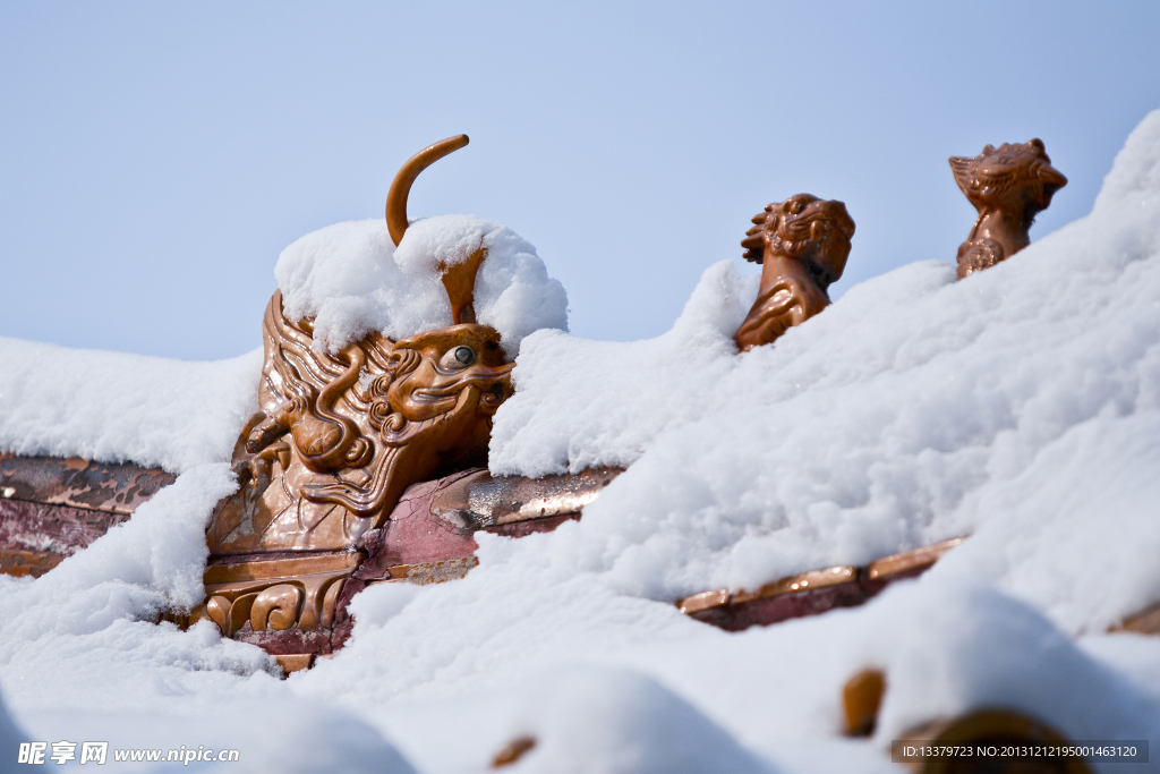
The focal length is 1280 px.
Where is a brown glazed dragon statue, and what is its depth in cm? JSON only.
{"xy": [346, 444], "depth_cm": 157.2}
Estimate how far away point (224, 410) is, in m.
1.711
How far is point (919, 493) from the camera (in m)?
1.130
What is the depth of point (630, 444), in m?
1.375
